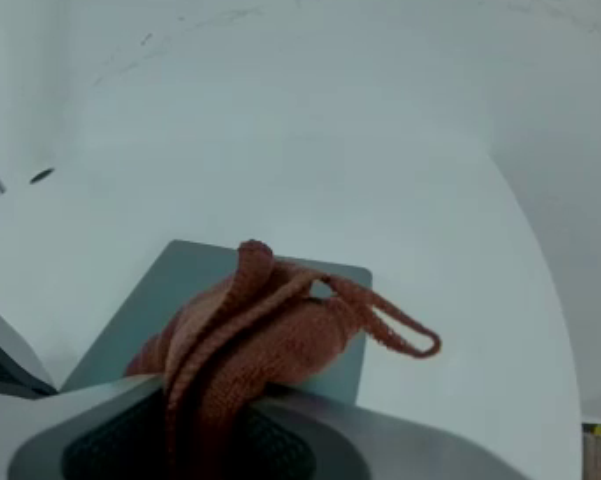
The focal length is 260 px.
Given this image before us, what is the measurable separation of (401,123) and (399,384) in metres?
0.29

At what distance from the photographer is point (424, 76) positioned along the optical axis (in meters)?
0.28

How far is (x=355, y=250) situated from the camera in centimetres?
20.0

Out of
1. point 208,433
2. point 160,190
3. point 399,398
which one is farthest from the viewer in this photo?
point 160,190

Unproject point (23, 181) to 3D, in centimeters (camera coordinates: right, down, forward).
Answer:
(-63.0, -15.1, 39.2)

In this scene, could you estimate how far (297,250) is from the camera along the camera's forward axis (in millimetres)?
201

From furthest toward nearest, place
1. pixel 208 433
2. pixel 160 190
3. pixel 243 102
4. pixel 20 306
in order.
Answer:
pixel 243 102
pixel 160 190
pixel 20 306
pixel 208 433

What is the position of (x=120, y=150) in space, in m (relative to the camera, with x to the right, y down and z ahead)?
(-0.327, -0.178, 0.408)

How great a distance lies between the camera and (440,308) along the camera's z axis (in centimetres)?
16.4

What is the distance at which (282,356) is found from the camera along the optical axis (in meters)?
0.08

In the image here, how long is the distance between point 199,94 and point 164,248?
265 millimetres

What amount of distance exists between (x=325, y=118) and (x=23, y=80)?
0.70 meters

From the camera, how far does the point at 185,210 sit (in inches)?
9.71

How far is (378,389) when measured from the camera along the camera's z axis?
0.424ft

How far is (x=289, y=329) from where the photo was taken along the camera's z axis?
3.43 inches

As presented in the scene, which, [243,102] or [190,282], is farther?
[243,102]

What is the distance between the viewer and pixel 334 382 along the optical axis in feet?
0.41

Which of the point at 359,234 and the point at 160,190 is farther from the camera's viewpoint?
the point at 160,190

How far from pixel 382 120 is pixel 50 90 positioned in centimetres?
64.9

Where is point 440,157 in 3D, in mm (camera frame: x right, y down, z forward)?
(160, -90, 301)

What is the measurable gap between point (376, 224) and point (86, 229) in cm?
30.0

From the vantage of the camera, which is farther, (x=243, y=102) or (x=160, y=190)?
(x=243, y=102)

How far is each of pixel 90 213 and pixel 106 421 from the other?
307mm
